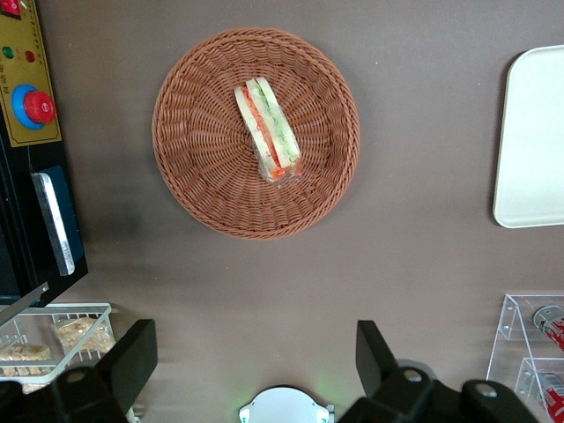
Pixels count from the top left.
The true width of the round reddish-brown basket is 29 centimetres.
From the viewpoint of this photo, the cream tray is 50 centimetres away.
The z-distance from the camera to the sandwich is 43 centimetres.
